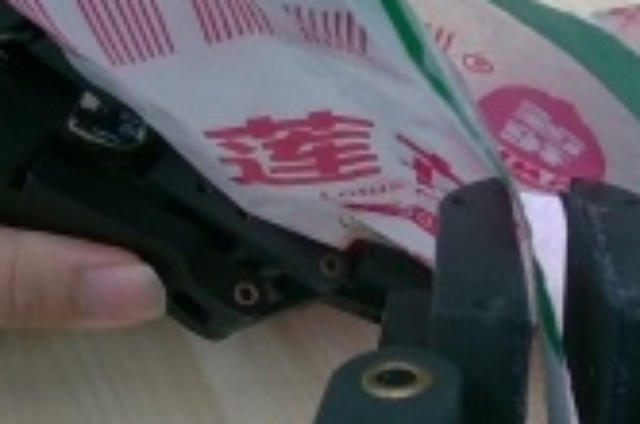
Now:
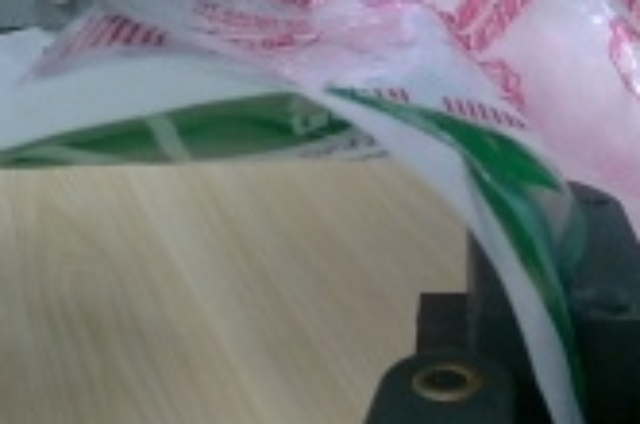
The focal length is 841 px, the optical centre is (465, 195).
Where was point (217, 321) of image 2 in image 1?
hidden
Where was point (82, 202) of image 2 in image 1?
hidden
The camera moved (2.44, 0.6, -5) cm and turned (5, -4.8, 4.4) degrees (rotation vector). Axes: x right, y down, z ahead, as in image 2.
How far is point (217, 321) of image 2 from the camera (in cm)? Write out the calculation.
Same point in image 1: hidden, so can't triangulate
Depth ≈ 30.6 cm
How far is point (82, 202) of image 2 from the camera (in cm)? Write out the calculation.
Same point in image 1: hidden, so can't triangulate
Depth ≈ 36.3 cm
